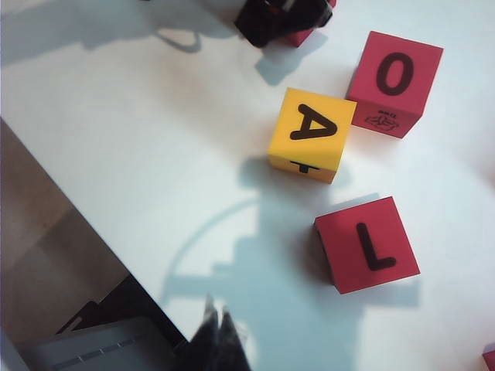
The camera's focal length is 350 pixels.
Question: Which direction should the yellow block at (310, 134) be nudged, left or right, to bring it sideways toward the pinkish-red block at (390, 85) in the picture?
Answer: right

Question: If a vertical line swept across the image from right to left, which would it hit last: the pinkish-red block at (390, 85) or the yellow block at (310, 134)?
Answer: the yellow block

